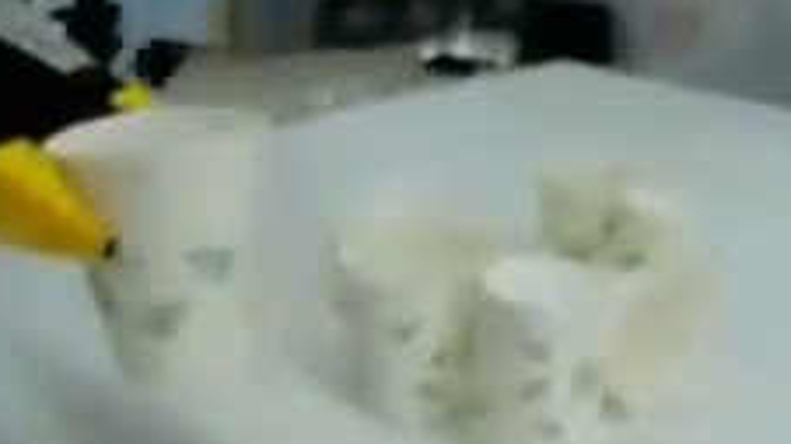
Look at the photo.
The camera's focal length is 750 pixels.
How wide is the paper cup at <397, 270> from the gripper's point of view? Answer: Around 6.3 cm
How long do you think the paper cup at <397, 270> is? Answer: Around 9.7 cm
